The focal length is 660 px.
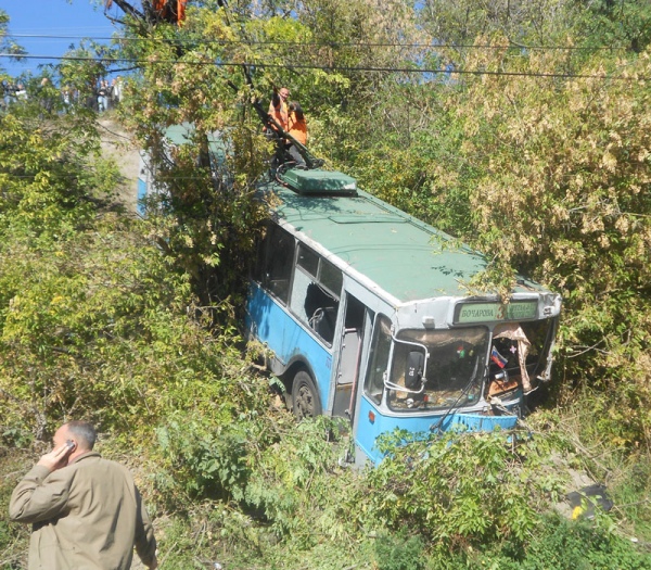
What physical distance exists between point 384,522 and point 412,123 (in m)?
10.3

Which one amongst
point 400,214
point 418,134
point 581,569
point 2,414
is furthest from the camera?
point 418,134

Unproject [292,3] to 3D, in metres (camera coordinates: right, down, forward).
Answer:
(-0.77, -6.51, 15.31)

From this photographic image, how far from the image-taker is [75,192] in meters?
10.3

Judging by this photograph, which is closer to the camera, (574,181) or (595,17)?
(574,181)

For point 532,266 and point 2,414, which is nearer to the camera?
point 2,414

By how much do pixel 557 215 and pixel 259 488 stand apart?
14.0 feet

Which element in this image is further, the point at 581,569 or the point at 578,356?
the point at 578,356

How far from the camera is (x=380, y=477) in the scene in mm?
5223

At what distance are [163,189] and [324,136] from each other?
4467 millimetres

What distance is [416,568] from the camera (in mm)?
4750

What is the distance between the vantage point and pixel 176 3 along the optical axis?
9883 mm

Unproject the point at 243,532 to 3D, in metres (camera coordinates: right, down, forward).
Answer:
(-0.66, 1.99, 5.32)

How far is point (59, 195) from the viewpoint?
9.66 meters

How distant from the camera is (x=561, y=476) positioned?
5.22 meters

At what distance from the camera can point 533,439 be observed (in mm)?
5582

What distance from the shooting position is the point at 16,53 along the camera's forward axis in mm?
9562

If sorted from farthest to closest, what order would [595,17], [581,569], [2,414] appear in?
1. [595,17]
2. [2,414]
3. [581,569]

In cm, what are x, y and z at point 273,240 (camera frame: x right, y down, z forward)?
(-69, -59, 880)

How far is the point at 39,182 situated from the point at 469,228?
20.5 ft

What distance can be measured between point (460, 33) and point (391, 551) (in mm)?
15688

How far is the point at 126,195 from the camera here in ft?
52.4

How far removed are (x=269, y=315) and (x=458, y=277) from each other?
118 inches
